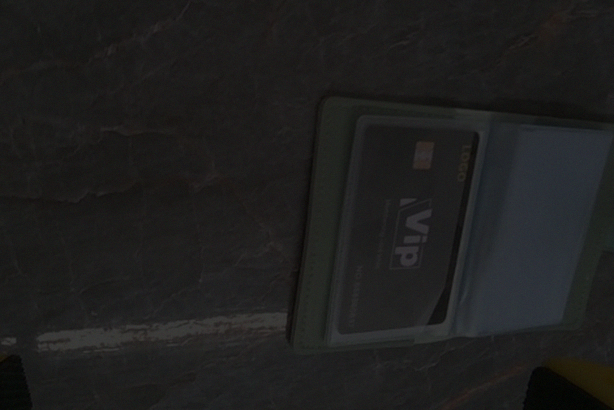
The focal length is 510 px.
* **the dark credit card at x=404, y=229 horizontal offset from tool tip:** right 5.1 cm
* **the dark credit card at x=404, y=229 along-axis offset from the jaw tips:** 11.1 cm
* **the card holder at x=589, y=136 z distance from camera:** 22.0 cm
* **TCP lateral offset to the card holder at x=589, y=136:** right 13.5 cm
